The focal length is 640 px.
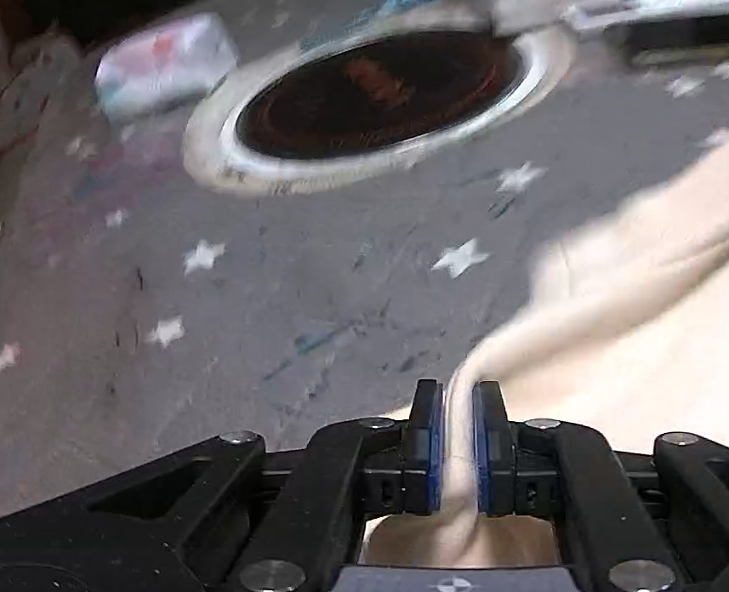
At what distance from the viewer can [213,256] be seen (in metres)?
0.348

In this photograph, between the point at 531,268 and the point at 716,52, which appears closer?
the point at 531,268

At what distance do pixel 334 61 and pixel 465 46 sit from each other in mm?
121

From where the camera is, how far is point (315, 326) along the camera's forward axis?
11.04 inches

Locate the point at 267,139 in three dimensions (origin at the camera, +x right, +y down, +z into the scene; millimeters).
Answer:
(-73, -113, 451)

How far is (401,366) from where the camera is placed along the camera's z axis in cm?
24.9

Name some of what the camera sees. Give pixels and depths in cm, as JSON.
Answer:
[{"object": "star-print table", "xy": [284, 257], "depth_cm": 32.8}]

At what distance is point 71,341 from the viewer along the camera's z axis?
327 mm

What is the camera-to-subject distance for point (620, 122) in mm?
339

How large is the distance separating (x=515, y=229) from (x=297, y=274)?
0.109 meters

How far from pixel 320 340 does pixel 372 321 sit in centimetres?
2.4

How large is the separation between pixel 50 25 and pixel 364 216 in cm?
459.7

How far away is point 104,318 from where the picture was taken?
334mm

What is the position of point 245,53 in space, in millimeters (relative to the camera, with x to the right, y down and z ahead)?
(-133, -254, 630)

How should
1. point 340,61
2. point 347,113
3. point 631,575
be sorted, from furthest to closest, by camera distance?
point 340,61
point 347,113
point 631,575

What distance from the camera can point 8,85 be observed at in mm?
2844

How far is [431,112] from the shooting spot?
1.352ft

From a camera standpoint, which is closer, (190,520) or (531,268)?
(190,520)
